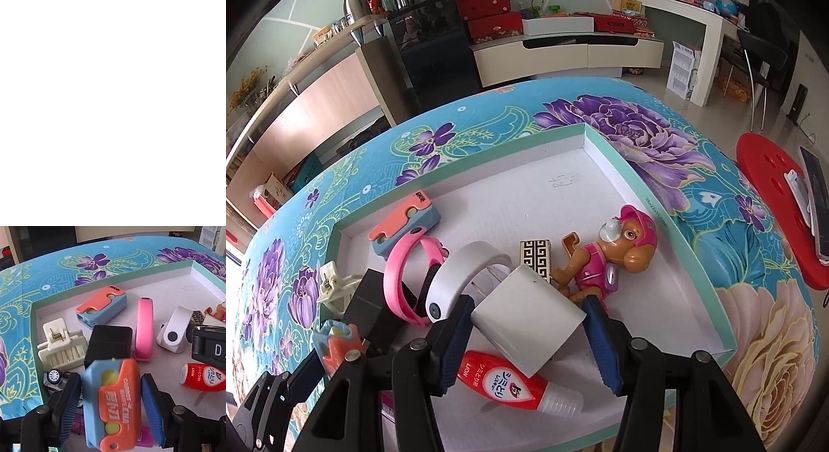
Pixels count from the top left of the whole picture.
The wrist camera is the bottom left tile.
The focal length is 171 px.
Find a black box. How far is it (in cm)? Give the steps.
Location: (109, 345)
Opposite edges: (87, 346), (131, 349)
Size in pixels = √((131 − 87)² + (349 − 346)²) = 44 px
Physical size ≈ 3.9 cm
Depth = focal length × physical size / size in pixels = 171 × 3.9 / 44 = 15.2 cm
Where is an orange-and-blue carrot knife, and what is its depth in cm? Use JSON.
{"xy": [113, 403], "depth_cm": 10.2}
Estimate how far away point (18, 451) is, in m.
0.120
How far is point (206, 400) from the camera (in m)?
0.146
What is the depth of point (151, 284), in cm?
26.8
